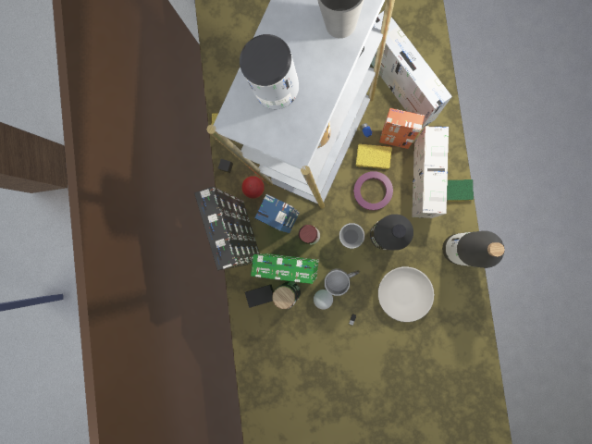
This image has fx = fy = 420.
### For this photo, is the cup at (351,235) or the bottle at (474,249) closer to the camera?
When the cup at (351,235) and the bottle at (474,249) are compared by distance to the camera, the closer is the bottle.

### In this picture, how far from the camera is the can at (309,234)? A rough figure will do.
The range from the camera to the can at (309,234) is 114 cm.

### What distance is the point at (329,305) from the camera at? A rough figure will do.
The point at (329,305) sits 121 cm from the camera.

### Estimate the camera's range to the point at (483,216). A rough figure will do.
The estimated depth of the point at (483,216) from the camera is 214 cm.

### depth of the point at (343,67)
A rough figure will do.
From where the picture was taken, the point at (343,67) is about 69 cm away.

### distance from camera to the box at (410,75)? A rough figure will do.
The box at (410,75) has a depth from the camera of 107 cm.

